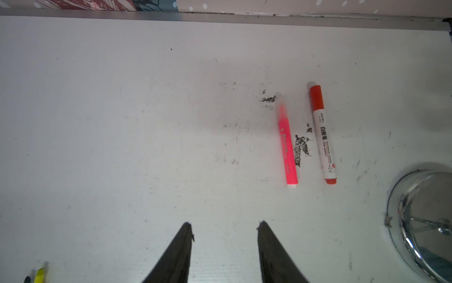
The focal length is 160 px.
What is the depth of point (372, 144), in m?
0.253
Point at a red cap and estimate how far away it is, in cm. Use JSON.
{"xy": [316, 91], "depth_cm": 25.5}
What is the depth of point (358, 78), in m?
0.275
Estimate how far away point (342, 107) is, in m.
0.266
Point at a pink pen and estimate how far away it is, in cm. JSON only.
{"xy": [280, 101], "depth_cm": 26.2}
